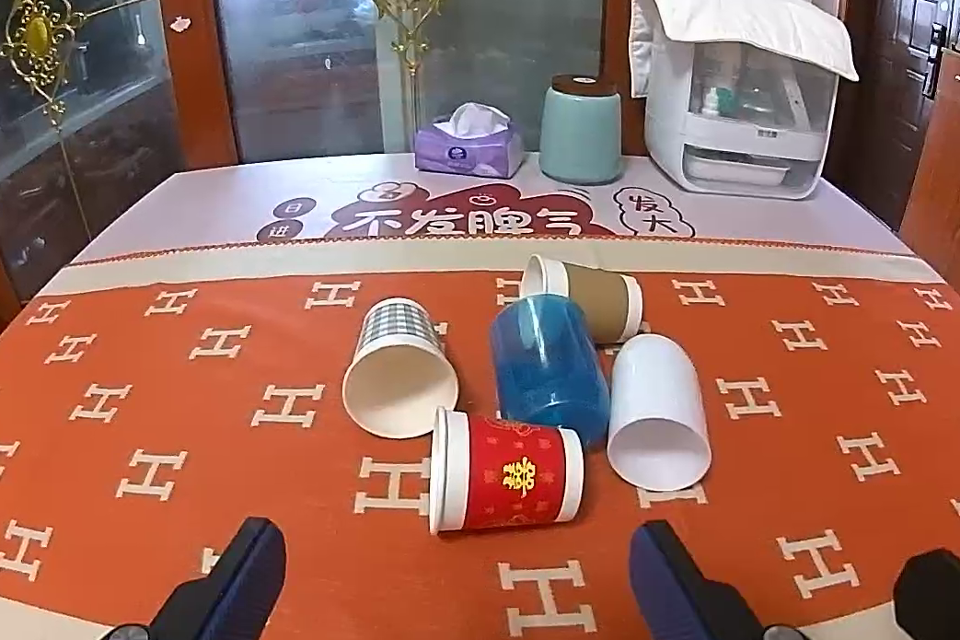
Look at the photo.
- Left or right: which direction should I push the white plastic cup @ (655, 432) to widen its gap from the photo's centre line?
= right
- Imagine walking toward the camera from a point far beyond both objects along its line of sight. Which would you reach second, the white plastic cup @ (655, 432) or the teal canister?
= the white plastic cup
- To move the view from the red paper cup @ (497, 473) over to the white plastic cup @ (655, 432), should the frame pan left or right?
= right
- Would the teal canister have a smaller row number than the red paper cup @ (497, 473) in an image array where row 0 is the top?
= yes
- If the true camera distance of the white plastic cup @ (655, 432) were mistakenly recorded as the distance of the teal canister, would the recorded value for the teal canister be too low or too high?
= too low
